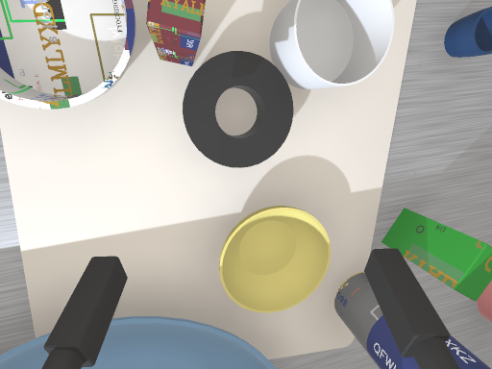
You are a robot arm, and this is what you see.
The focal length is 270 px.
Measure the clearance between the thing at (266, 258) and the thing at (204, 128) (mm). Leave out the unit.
32

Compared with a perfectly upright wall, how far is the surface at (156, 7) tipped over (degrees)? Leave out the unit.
90

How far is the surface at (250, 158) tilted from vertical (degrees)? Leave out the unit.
90

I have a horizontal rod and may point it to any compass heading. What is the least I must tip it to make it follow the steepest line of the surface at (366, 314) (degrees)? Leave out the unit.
90

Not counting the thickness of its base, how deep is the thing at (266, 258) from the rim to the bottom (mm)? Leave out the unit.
22

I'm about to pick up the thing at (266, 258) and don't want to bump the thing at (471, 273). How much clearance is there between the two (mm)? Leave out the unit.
68

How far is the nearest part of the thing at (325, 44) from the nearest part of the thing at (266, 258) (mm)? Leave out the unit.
82

